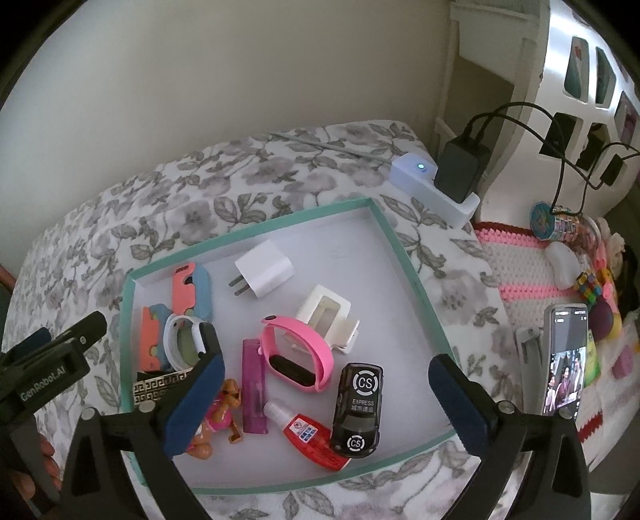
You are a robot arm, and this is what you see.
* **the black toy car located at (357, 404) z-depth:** 146 millimeters.
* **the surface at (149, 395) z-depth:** 141 millimeters.
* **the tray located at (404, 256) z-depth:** 210 millimeters.
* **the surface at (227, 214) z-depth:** 281 millimeters.
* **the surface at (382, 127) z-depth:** 367 millimeters.
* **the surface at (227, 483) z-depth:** 145 millimeters.
